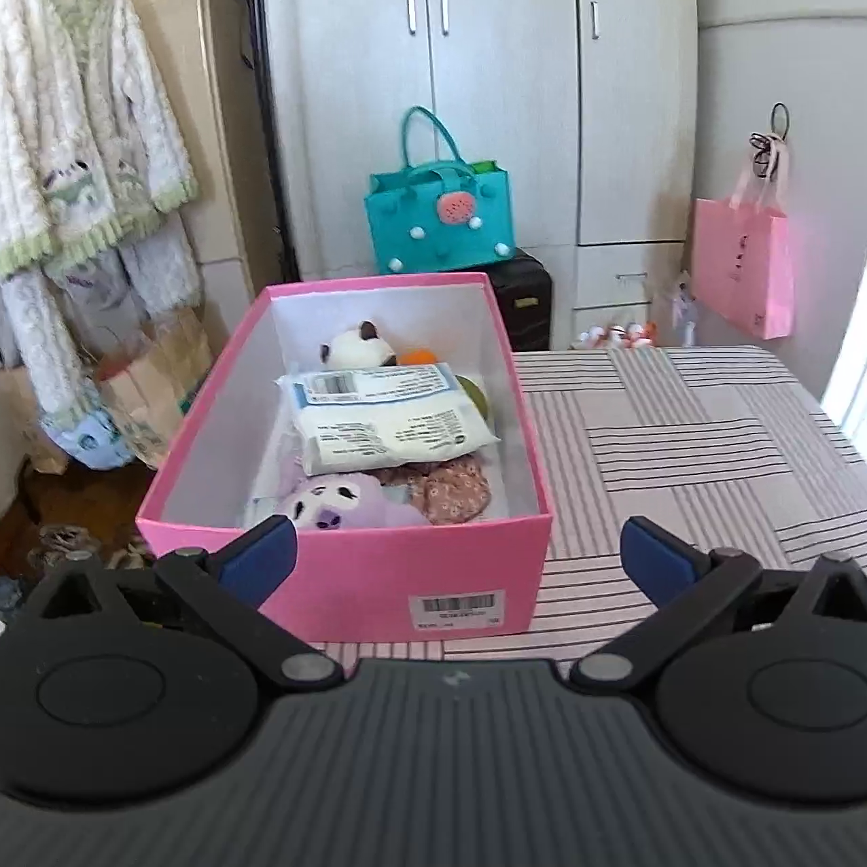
Against the open pink cardboard box at (342, 569), in depth from the camera, the white wrapped soft pack at (382, 419) is farther.
the depth move for the open pink cardboard box at (342, 569) to reach the black-and-white plush at (355, 348), relative to the camera, is farther
The vertical direction in the picture that takes the open pink cardboard box at (342, 569) to the white wrapped soft pack at (382, 419) is up.
The white wrapped soft pack at (382, 419) reaches the purple plush toy at (331, 504) after moving, by the camera's directions, 2.4 centimetres left, 5.0 centimetres down and 5.6 centimetres back.
Considering only the image's vertical axis, the way the black-and-white plush at (355, 348) lies from the open pink cardboard box at (342, 569) is up.
